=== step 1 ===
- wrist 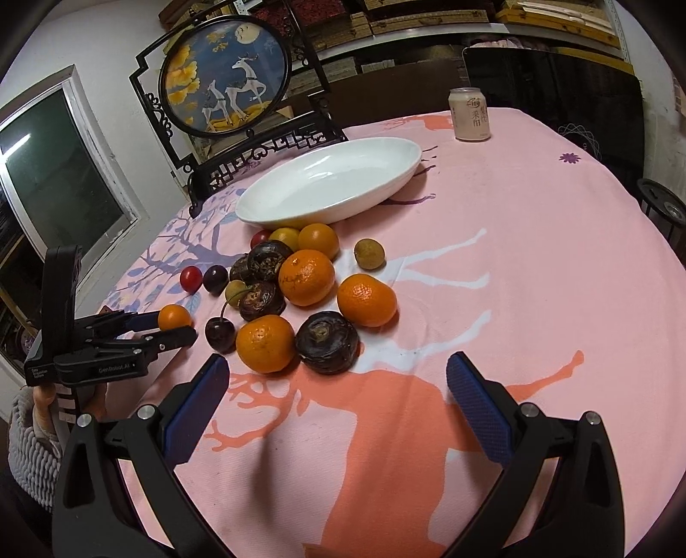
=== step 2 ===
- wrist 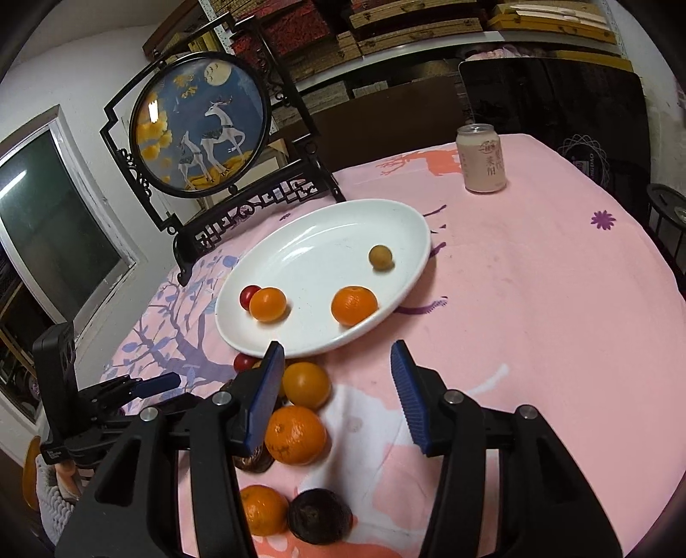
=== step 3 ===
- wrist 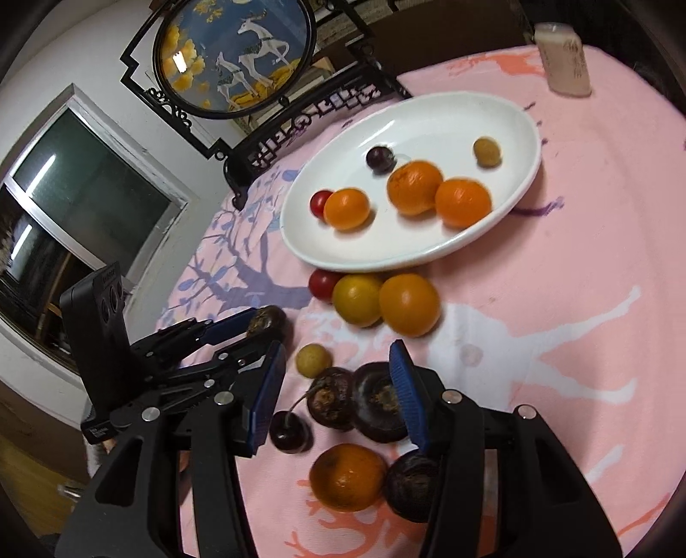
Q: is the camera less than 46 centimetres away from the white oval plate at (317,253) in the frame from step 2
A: yes
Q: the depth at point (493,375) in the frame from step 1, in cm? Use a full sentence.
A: The camera sees point (493,375) in the frame from step 1 at a depth of 11.9 centimetres.
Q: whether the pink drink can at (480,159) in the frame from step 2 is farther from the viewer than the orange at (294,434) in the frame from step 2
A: yes
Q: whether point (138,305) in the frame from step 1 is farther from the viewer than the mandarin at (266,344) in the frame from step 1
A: yes
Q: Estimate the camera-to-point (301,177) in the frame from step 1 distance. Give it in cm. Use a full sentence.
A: The distance between the lens and point (301,177) in the frame from step 1 is 41.0 centimetres.
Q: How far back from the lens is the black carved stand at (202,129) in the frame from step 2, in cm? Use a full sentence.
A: The black carved stand at (202,129) in the frame from step 2 is at a depth of 39.8 centimetres.
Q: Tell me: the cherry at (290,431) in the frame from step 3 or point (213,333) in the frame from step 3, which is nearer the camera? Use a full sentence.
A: In the comparison between the cherry at (290,431) in the frame from step 3 and point (213,333) in the frame from step 3, the closer to the camera is the cherry at (290,431) in the frame from step 3.
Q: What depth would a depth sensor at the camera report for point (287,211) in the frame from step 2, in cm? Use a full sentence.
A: From the lens, point (287,211) in the frame from step 2 is about 53.2 centimetres away.
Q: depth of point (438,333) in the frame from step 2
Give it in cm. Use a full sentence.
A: Along the camera's viewing axis, point (438,333) in the frame from step 2 is 19.7 centimetres out.
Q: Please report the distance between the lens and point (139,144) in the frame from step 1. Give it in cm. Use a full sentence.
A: The depth of point (139,144) in the frame from step 1 is 98.3 centimetres.
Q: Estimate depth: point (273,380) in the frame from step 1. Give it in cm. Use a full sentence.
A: In camera coordinates, point (273,380) in the frame from step 1 has a depth of 16.8 centimetres.
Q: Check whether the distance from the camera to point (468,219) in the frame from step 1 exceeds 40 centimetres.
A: no
